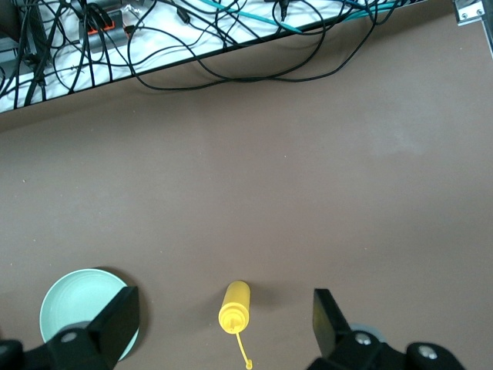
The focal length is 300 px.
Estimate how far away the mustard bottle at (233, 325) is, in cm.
45.6
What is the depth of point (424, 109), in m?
0.61
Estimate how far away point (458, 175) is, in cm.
60.1
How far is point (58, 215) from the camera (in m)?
0.62
